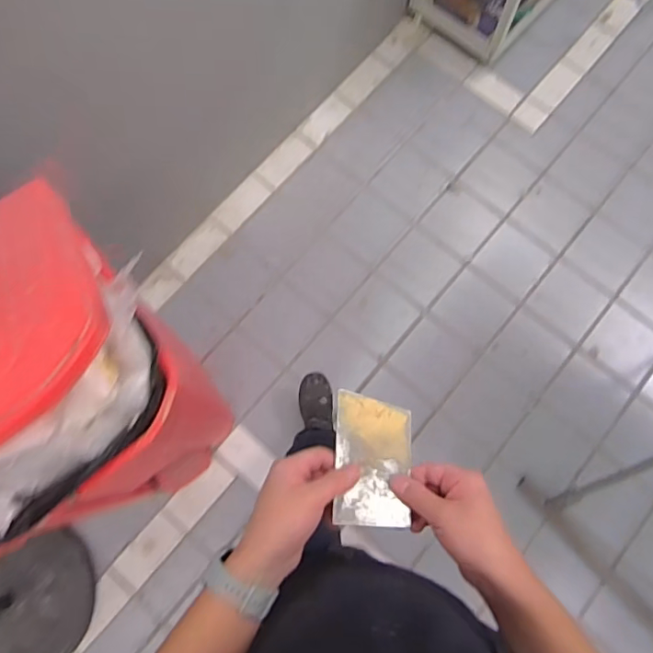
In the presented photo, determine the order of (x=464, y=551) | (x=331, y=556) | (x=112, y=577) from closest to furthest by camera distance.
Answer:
(x=464, y=551) < (x=331, y=556) < (x=112, y=577)

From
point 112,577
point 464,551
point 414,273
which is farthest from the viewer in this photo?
point 414,273

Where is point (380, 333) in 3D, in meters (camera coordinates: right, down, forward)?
(0.163, 0.021, 1.562)

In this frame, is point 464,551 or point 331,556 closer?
point 464,551

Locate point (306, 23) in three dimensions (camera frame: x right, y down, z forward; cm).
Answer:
(-6.0, -91.9, 156.8)

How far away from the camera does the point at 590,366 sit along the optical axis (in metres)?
1.586

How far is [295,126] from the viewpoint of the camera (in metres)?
1.713

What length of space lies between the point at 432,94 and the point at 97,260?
4.492ft

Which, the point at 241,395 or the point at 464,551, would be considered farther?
the point at 241,395

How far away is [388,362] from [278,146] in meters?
0.802

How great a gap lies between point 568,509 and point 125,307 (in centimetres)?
134.6

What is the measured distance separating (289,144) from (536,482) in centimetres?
130.3

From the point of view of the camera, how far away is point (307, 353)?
5.139 ft

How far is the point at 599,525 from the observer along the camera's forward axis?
1473 mm

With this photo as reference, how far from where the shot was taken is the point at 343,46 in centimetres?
167.0

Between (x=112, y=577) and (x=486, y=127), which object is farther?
(x=486, y=127)

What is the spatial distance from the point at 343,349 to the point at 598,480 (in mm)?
818

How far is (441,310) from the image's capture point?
1.627 meters

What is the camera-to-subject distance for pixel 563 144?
1.736 meters

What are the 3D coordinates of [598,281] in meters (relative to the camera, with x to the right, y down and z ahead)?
(0.883, -0.145, 1.680)

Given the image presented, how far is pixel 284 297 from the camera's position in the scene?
161.0 centimetres

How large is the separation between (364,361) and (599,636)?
969 mm

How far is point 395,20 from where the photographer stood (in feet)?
5.924
